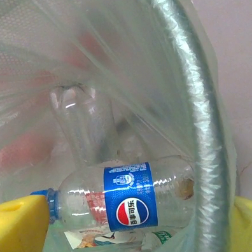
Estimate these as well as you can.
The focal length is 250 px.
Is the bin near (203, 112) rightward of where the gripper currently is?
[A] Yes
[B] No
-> [A] Yes
